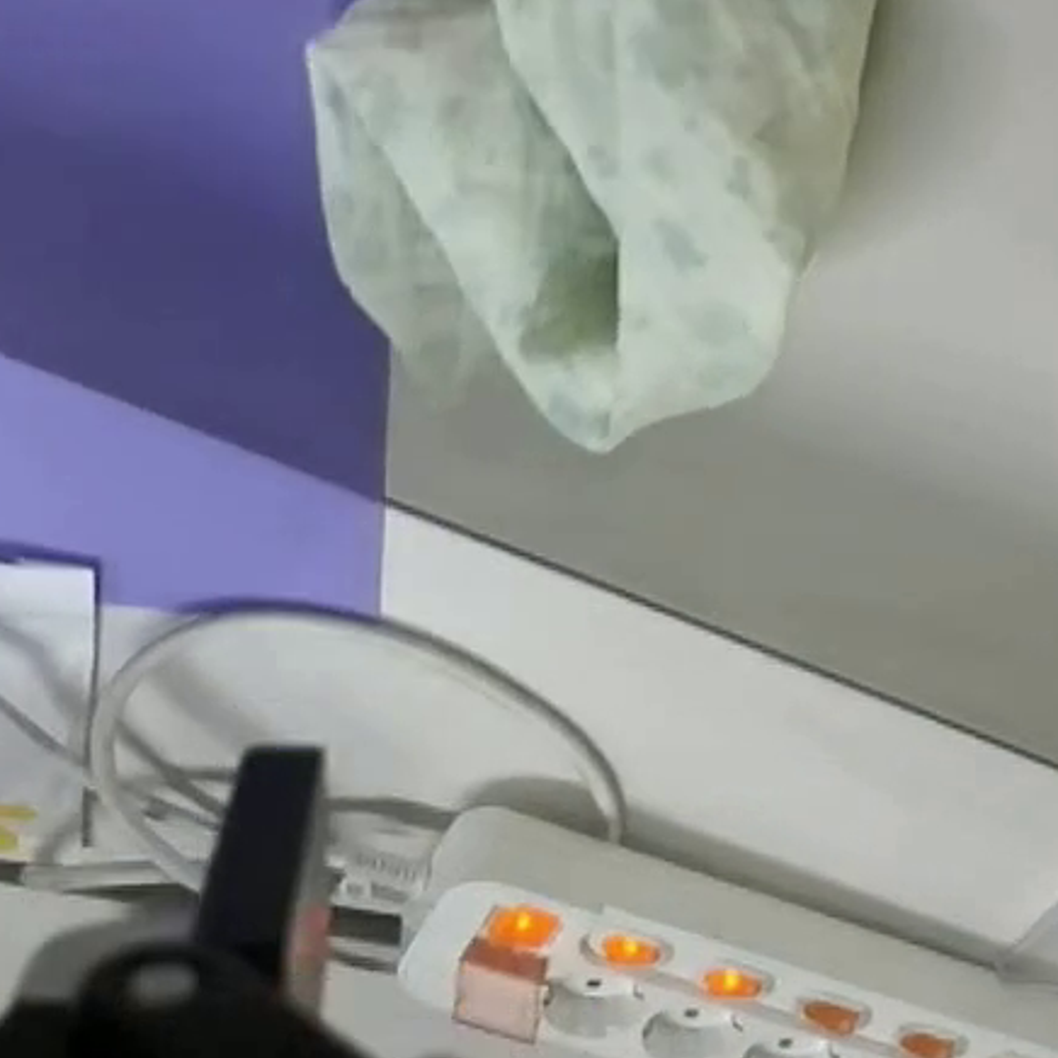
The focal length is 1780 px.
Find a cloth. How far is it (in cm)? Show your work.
Location: (583, 93)
Edges: (346, 16), (856, 114)
Span in the image = √((856 - 346)² + (114 - 16)²) = 519 px
Real span ≈ 13.1 cm
Depth = focal length · real span / span in the image = 1780 · 13.1 / 519 = 44.9 cm
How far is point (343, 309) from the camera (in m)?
0.54
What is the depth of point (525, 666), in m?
0.62
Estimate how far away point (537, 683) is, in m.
0.63
